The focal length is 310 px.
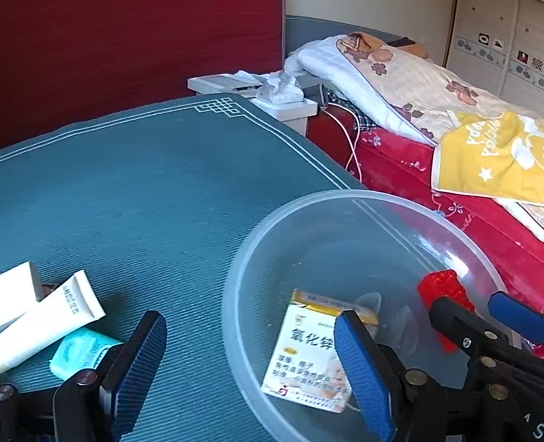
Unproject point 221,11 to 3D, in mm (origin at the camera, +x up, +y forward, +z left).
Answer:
(944, 1140, 203)

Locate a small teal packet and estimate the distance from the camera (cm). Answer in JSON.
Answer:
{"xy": [78, 350], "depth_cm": 15.2}

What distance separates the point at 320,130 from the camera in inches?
41.07

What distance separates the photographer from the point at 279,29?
1.391 meters

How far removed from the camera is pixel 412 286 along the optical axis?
238 mm

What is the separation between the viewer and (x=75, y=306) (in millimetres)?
160

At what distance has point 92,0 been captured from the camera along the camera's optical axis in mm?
761

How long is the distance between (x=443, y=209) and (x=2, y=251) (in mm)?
1319

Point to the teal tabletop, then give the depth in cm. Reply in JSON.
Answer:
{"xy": [153, 203], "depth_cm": 28.9}

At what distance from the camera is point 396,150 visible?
1250 millimetres

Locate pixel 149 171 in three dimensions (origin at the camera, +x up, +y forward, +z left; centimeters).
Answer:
(5.9, 33.1, 13.9)

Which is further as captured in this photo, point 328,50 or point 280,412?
point 328,50

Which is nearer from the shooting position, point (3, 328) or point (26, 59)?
point (3, 328)

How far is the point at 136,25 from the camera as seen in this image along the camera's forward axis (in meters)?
0.932

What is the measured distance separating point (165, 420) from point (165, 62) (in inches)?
50.43

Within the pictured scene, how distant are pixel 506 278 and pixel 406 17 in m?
2.567

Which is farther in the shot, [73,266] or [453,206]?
[453,206]

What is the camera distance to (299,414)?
0.143m

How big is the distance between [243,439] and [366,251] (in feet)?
0.596
